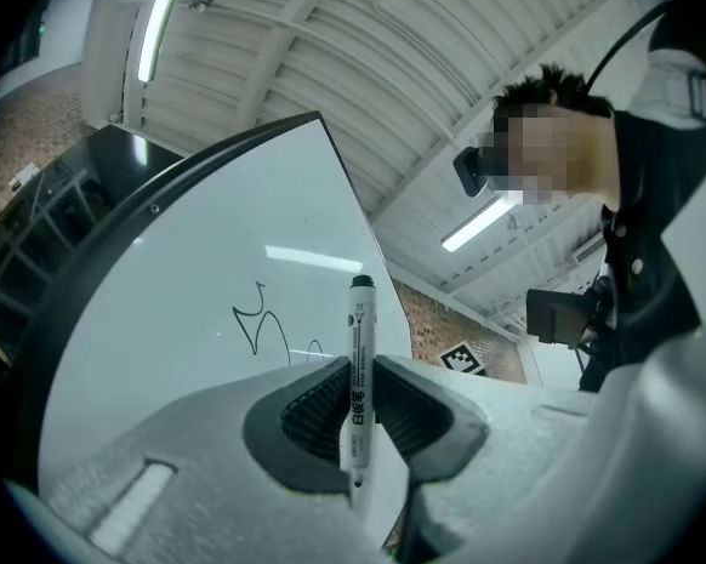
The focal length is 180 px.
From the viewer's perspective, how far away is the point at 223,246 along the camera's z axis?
0.121 meters

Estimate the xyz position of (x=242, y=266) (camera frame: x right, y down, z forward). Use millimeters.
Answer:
(-89, -12, 135)

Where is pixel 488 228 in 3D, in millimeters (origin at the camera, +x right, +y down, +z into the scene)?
(1698, -660, 1906)

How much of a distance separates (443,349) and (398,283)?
97.8 cm

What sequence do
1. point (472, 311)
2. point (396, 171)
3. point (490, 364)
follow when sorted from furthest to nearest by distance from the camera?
1. point (472, 311)
2. point (490, 364)
3. point (396, 171)

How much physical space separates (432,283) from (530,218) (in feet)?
5.667

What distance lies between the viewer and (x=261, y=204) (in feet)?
0.531

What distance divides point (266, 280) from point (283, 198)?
10.4cm

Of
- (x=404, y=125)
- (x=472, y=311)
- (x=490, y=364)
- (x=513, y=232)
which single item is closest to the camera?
(x=404, y=125)

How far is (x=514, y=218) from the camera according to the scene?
53.92 inches

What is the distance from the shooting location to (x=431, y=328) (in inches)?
80.09

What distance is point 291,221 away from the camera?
207mm

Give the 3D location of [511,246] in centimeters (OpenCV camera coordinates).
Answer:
(219.3, -46.7, 200.6)

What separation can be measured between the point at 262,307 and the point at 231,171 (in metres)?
0.121

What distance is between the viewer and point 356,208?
494 millimetres

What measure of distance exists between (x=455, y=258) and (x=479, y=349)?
5.295 ft

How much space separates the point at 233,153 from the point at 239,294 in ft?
0.408

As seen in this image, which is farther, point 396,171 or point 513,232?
point 513,232

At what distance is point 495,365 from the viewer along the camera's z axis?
267.8 cm

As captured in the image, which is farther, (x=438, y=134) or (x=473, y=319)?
(x=473, y=319)

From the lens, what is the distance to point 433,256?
92.83 inches

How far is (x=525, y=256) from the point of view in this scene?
6.957 ft
